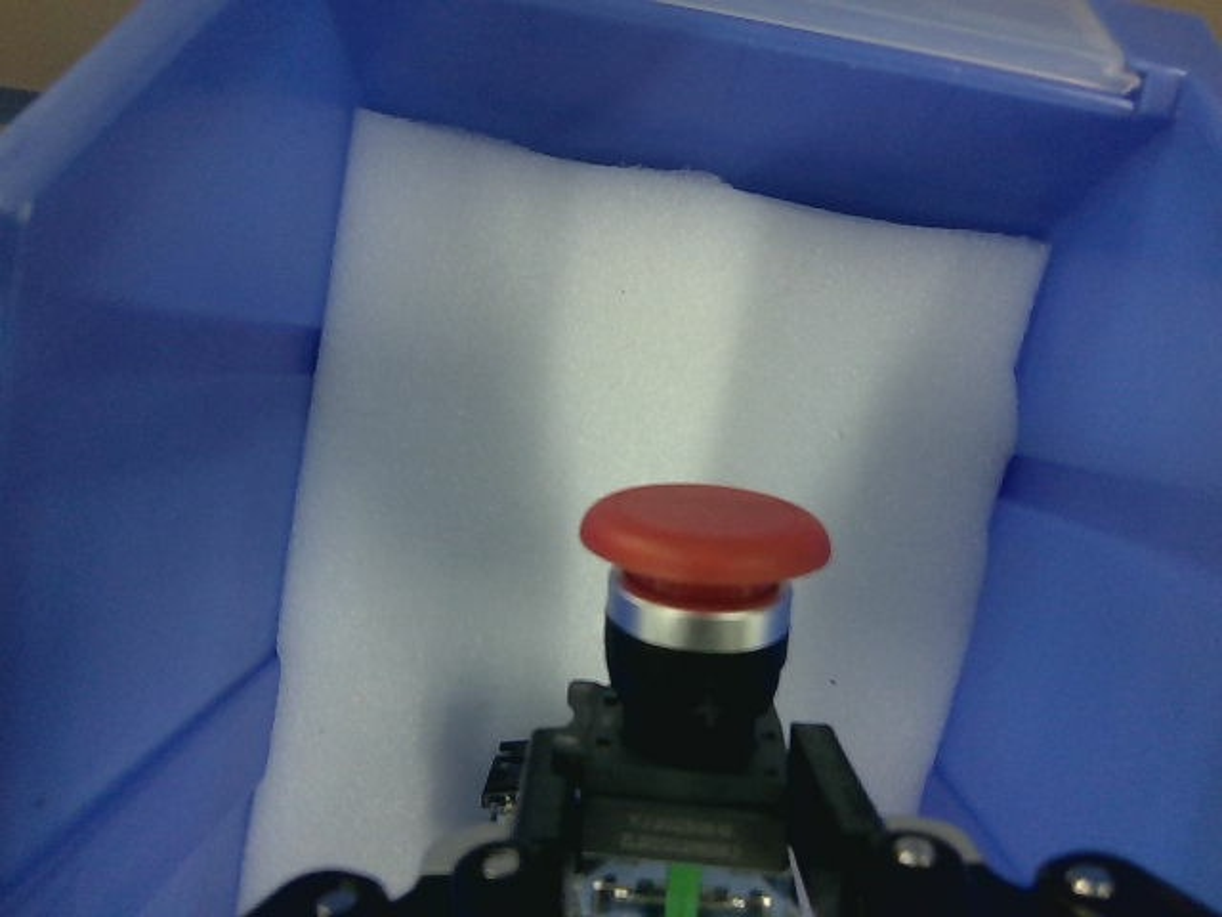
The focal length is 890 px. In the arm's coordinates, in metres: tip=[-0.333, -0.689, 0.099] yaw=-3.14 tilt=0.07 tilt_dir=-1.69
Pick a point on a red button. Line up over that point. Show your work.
Red button: at (707, 541)
Where the gripper would land: (680, 778)
Gap right in the image ≈ 0.004 m
Gap up in the image ≈ 0.044 m
Image right, in the arm's axes = (cos(yaw), sin(yaw)) = (cos(-3.14), sin(-3.14)) = (-1.000, -0.002)
Image up, in the arm's axes = (-sin(yaw), cos(yaw)) = (0.002, -1.000)
Move = gap right · image right + gap up · image up = 0.004 · (-1.000, -0.002) + 0.044 · (0.002, -1.000) = (-0.004, -0.044) m
New position = tip + move = (-0.333, -0.689) + (-0.004, -0.044) = (-0.337, -0.733) m
Length of the move = √((-0.004)² + (-0.044)²) = 0.044 m
Lined up to begin with (within 0.02 m)? 0.044 ≥ 0.02, so no
